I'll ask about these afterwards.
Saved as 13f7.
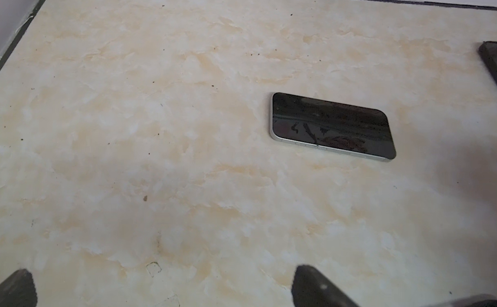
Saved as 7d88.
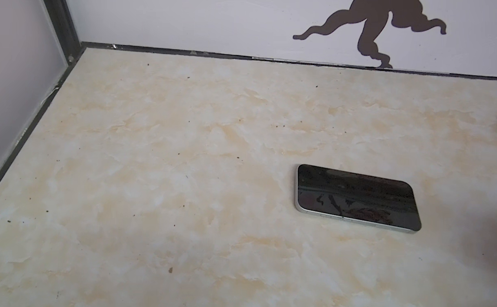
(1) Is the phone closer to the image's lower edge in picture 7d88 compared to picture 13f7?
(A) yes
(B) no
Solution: A
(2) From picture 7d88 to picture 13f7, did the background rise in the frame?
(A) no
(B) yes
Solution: B
